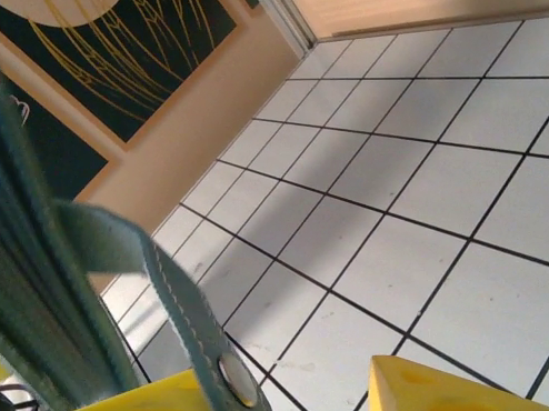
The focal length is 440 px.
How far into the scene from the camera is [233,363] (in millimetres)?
82

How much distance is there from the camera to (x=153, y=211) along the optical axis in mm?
825

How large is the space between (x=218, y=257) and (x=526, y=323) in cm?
38.4

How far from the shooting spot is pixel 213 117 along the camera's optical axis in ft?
2.791

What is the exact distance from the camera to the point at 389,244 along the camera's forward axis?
16.63 inches

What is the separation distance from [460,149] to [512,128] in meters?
0.052

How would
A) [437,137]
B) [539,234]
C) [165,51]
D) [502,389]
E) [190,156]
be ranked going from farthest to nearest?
[190,156] → [165,51] → [437,137] → [539,234] → [502,389]

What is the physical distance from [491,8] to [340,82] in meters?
0.228

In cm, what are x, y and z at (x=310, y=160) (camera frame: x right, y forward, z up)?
(5.0, 60.1, 6.1)

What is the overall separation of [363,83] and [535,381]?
47.3 cm

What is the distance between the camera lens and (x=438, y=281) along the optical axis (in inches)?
14.37

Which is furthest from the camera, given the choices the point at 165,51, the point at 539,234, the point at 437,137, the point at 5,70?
the point at 165,51

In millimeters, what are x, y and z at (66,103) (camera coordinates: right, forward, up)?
(-334, 721, 163)

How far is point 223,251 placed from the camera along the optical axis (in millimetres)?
588

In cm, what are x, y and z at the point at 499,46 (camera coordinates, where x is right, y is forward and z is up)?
(26.7, 51.1, 18.9)

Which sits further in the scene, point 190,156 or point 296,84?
point 190,156

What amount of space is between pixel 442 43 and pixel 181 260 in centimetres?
47.1

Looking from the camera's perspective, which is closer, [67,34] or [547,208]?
[547,208]

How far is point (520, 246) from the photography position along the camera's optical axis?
33.9cm

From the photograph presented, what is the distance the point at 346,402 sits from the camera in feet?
1.137

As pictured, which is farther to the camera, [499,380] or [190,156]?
[190,156]

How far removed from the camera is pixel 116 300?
68.4cm

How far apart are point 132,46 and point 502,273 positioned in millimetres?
676
